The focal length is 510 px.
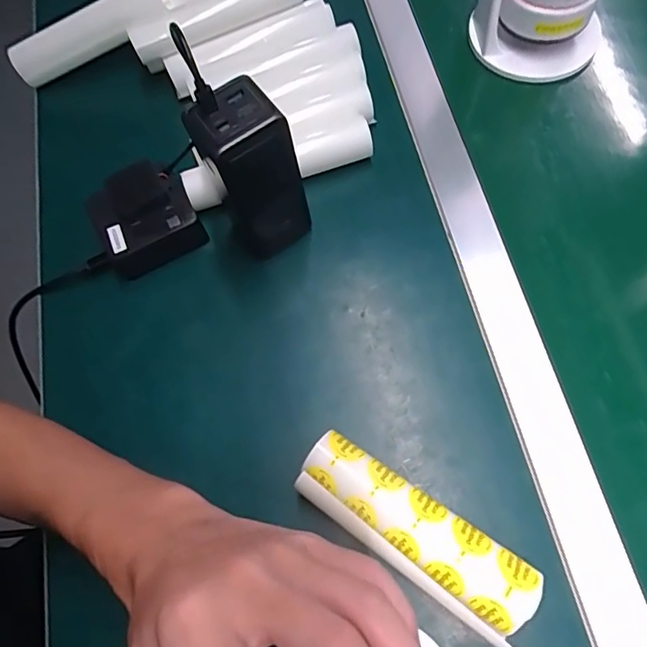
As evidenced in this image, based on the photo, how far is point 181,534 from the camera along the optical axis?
230 mm

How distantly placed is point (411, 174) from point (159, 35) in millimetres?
247

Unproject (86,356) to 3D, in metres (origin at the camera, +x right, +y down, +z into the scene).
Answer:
(-0.189, 0.027, 0.416)

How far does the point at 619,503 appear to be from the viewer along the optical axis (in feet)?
1.13

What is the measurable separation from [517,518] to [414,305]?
0.17 m

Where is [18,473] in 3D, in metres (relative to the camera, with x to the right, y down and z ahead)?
(-0.167, 0.083, 0.284)

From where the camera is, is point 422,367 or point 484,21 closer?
point 422,367

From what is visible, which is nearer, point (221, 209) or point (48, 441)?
point (48, 441)

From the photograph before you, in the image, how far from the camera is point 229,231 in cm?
43.9

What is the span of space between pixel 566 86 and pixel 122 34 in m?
0.43

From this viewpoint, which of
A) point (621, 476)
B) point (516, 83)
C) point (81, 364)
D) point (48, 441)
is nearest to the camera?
point (48, 441)

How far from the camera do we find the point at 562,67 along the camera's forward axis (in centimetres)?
50.0

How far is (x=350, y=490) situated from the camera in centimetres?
32.2

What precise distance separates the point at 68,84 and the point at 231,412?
0.39 m

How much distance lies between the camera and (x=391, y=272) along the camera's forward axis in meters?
0.42

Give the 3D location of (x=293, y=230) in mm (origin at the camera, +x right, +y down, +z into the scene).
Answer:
(-25, -77, 432)

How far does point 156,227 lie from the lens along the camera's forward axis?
41.8 cm

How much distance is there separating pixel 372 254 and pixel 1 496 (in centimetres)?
30.2

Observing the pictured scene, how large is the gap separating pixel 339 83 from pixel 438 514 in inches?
14.14

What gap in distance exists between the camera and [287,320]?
42.1cm

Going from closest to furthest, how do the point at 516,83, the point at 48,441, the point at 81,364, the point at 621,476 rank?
the point at 48,441
the point at 621,476
the point at 81,364
the point at 516,83

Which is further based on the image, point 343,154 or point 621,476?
point 343,154

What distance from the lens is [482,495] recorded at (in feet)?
1.15
